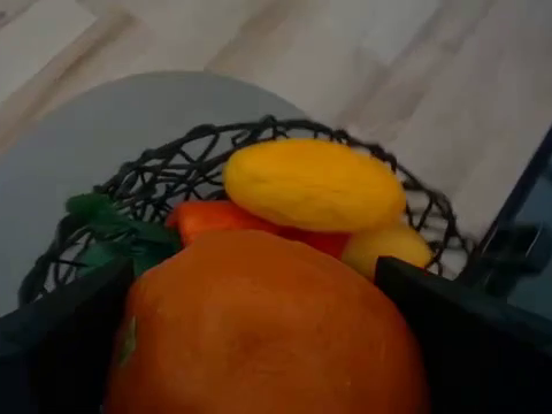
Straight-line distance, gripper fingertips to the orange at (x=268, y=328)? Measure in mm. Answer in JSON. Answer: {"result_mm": 40}
